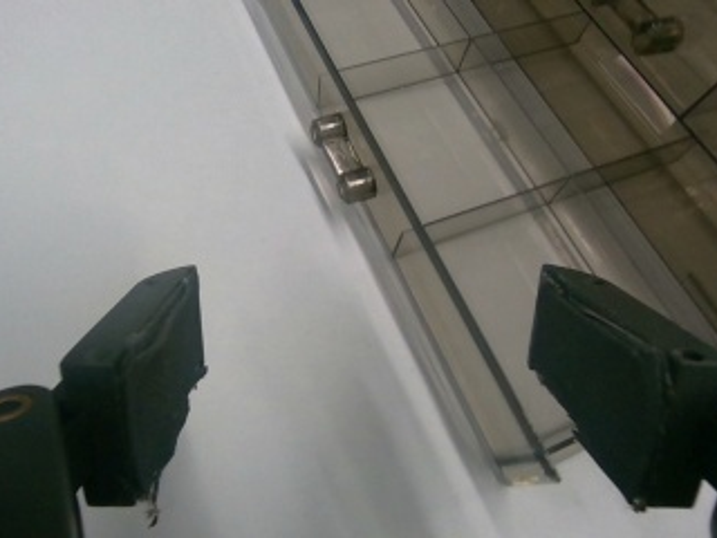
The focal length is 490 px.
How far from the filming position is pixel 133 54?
0.639 feet

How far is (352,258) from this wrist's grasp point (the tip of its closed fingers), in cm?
6.0

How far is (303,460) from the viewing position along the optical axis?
142mm

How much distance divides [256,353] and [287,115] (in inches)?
3.86

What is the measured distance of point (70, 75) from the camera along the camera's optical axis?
7.32 inches

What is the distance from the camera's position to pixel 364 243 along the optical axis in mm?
175

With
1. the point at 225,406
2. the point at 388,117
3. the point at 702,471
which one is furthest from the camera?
the point at 388,117

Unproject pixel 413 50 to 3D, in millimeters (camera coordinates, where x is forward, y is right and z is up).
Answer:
(221, 24, 99)

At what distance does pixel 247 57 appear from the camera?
204 millimetres

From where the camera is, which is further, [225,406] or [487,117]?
[487,117]

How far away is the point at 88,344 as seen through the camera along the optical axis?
6.8 cm

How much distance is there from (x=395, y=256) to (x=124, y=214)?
0.316 ft

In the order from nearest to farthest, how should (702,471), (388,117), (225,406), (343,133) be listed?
(702,471)
(225,406)
(343,133)
(388,117)

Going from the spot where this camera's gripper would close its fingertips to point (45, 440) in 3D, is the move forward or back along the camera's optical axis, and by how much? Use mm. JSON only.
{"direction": "back", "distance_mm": 57}

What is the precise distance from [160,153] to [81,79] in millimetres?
49

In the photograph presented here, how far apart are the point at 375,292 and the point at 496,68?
0.412 ft

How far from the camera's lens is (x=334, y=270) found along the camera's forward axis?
0.17m

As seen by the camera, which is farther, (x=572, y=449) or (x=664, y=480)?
(x=572, y=449)

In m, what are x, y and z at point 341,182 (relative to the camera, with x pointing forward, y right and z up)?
(0.164, -0.006, 0.029)

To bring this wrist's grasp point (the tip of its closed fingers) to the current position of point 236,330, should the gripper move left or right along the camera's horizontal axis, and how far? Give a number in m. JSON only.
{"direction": "left", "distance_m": 0.041}

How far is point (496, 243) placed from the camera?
7.20 inches

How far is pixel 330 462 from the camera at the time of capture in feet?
0.47

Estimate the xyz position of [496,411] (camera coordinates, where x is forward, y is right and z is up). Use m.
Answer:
(0.151, 0.041, -0.043)

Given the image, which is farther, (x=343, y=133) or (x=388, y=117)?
(x=388, y=117)

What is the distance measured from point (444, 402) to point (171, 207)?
0.11 metres

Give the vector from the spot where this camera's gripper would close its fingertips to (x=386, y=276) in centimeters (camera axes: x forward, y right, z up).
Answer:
(5.8, 0.8, 0.4)

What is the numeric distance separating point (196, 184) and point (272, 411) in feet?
0.28
